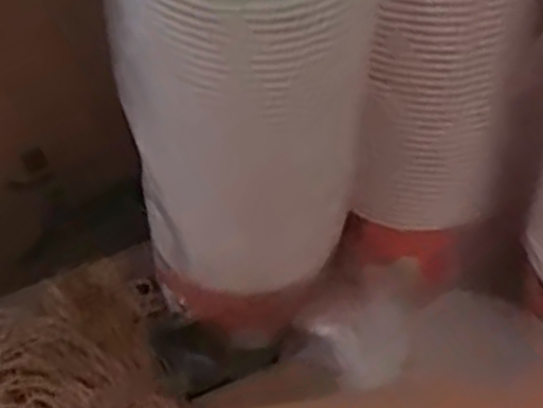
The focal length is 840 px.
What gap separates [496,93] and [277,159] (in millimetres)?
176

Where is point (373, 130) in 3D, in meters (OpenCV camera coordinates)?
(0.077, -0.056, 0.631)

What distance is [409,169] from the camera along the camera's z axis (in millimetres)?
671

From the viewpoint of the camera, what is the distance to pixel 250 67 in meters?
0.527

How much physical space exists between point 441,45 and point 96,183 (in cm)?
49.2

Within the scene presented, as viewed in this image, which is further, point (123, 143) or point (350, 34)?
point (123, 143)

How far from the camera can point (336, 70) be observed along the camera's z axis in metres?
0.567

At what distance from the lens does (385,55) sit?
22.79 inches

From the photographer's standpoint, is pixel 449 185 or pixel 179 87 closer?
pixel 179 87

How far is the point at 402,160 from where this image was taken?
2.176 ft

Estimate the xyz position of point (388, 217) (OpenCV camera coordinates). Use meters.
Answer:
(0.098, 0.011, 0.702)

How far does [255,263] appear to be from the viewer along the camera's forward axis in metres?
0.697

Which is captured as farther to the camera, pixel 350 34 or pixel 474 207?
pixel 474 207

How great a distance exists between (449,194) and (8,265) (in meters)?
0.570

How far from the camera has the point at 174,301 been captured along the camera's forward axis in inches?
28.44

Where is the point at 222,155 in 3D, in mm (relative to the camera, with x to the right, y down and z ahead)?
(-34, -35, 597)

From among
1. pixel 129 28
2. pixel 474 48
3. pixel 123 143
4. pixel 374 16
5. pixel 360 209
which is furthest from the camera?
pixel 123 143

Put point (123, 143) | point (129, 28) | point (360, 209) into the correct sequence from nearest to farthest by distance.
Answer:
point (129, 28)
point (360, 209)
point (123, 143)

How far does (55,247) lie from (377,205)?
1.563 feet

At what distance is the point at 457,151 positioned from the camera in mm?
670

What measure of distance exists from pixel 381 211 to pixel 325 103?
0.141m

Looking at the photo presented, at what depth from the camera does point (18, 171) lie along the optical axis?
2.983ft

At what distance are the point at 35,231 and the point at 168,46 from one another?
0.551m
